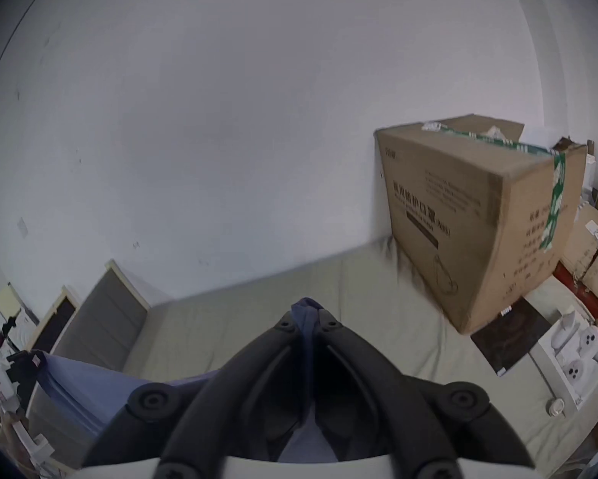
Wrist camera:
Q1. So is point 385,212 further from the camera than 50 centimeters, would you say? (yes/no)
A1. Yes

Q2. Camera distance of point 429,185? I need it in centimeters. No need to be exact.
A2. 51 centimeters

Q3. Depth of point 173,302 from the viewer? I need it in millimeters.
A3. 1116 millimeters

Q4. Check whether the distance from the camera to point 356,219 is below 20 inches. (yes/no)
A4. No

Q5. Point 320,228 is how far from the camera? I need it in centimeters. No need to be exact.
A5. 97 centimeters

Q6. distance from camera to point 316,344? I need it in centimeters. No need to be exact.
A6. 9 centimeters

